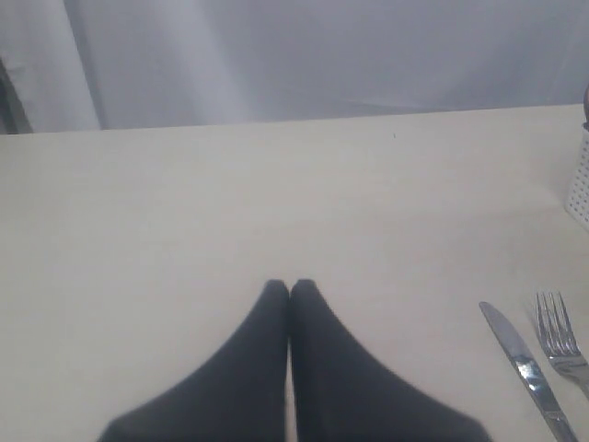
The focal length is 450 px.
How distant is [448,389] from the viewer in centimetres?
30.5

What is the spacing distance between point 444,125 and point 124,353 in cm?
51.1

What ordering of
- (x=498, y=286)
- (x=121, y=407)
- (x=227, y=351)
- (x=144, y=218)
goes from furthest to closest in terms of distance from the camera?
(x=144, y=218)
(x=498, y=286)
(x=121, y=407)
(x=227, y=351)

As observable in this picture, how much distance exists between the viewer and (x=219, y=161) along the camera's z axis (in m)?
0.559

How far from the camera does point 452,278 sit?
391 millimetres

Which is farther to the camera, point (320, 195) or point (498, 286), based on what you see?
point (320, 195)

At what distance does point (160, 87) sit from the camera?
0.752m

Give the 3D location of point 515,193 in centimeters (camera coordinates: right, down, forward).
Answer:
(24.4, -0.7, 50.0)

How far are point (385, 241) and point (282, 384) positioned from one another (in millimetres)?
375

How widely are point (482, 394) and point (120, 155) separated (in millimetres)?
472

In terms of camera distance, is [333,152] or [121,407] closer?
[121,407]

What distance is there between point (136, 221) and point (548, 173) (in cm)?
46.5

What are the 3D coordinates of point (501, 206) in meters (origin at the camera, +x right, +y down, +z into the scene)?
(0.219, 0.006, 0.480)

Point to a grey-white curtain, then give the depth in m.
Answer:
(322,55), 0.774 m

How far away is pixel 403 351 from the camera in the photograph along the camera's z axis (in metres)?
0.330

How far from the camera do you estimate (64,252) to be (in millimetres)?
417

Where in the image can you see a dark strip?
(7, 101)

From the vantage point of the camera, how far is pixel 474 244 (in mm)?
429

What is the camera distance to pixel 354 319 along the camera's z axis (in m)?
0.354
